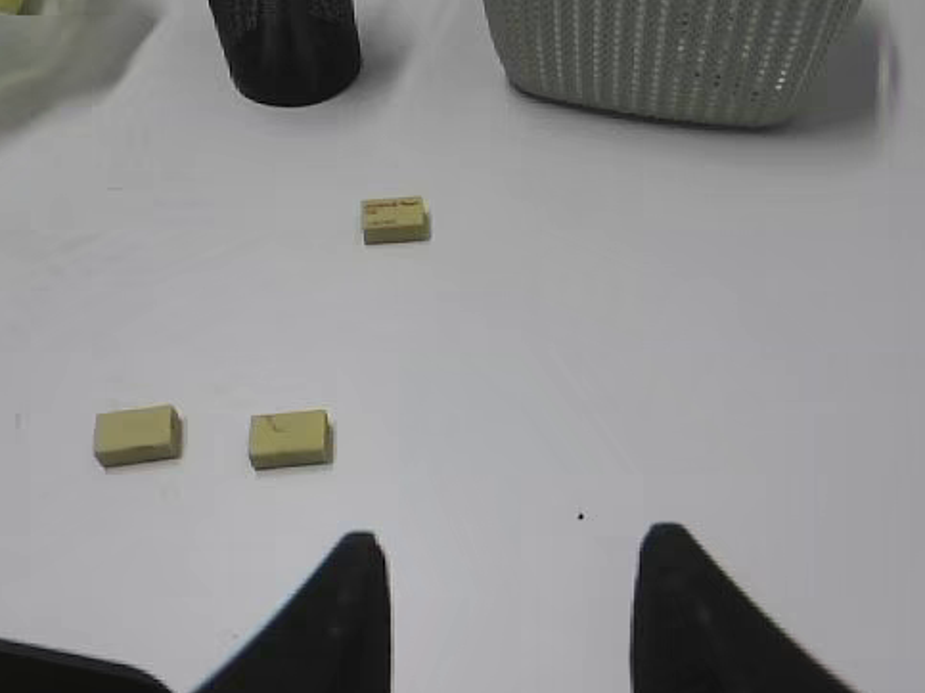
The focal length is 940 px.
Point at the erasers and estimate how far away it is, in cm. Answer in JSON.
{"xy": [140, 435], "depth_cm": 38.4}
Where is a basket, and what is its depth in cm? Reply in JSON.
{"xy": [675, 43], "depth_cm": 46.6}
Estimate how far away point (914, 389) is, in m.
0.407
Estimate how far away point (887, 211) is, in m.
0.470
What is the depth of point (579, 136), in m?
0.507
